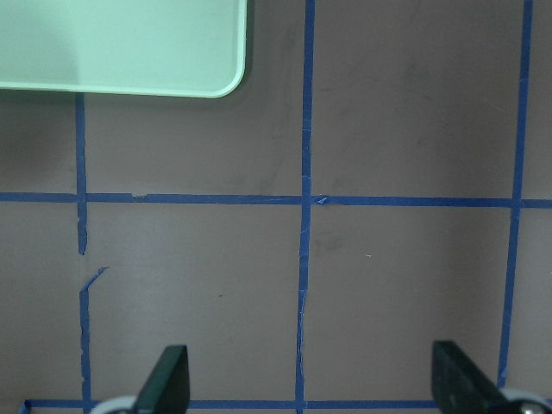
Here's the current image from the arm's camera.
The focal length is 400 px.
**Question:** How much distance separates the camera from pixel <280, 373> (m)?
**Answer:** Somewhere near 0.456 m.

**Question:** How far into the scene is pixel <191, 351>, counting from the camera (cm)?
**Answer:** 45.0 cm or so.

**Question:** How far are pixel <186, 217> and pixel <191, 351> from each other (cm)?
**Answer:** I'd say 15.2 cm.

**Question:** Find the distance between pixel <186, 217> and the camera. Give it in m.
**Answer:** 0.435 m from the camera.

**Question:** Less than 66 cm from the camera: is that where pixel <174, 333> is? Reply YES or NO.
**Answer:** YES

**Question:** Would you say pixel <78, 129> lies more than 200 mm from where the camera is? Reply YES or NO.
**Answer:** YES

